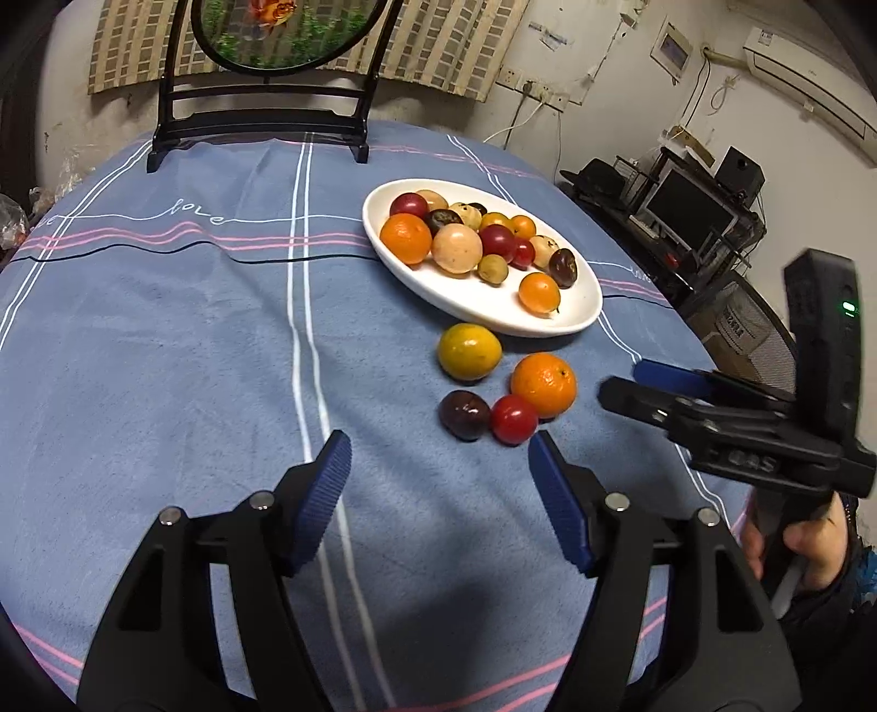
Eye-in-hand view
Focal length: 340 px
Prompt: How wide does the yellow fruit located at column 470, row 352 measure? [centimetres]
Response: Looks like 3.8 centimetres.

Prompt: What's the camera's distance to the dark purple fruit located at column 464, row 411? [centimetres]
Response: 18.7 centimetres.

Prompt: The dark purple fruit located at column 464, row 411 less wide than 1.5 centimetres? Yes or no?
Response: no

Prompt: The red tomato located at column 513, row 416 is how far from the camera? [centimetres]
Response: I'd say 19.1 centimetres.

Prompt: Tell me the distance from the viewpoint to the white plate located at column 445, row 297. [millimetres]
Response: Its depth is about 228 millimetres.

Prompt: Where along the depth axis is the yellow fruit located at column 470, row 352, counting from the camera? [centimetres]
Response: I'd say 21.0 centimetres.

